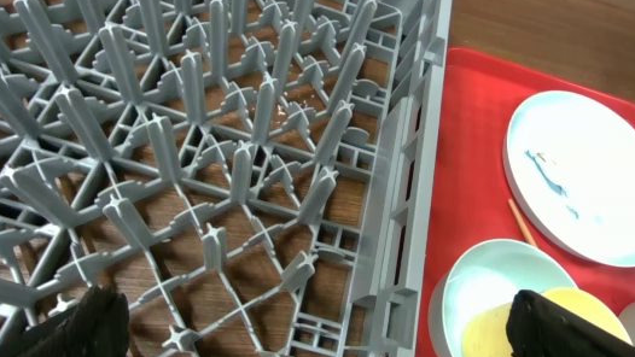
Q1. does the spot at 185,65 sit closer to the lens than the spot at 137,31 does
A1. Yes.

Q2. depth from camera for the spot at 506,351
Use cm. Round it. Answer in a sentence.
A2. The z-distance from the camera to the spot at 506,351 is 23 cm.

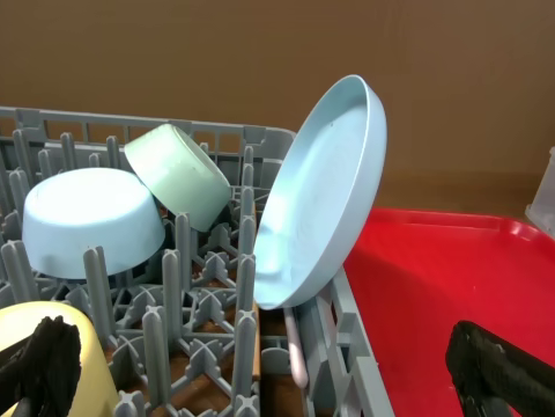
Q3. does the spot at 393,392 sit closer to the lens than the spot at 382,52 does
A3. Yes.

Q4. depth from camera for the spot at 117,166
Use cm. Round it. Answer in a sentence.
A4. The z-distance from the camera to the spot at 117,166 is 45 cm.

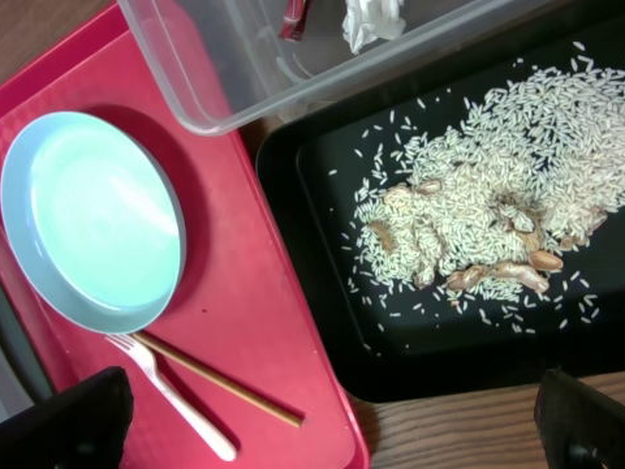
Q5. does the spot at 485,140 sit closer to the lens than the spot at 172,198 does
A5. Yes.

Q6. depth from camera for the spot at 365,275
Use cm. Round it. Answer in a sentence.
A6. The z-distance from the camera to the spot at 365,275 is 29 cm.

